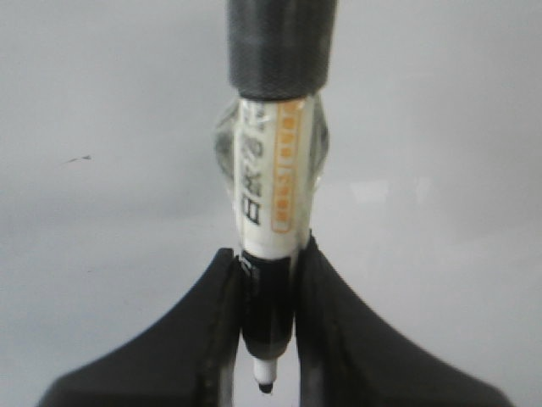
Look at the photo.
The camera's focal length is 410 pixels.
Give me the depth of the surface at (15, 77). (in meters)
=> roughly 0.143 meters
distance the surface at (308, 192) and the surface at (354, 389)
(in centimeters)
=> roughly 4.6 centimeters
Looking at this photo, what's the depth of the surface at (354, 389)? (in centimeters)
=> roughly 6.3 centimeters
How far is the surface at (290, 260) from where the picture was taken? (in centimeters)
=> roughly 10.5 centimeters
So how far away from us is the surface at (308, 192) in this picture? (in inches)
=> roughly 3.9 inches
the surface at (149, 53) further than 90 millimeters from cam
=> yes
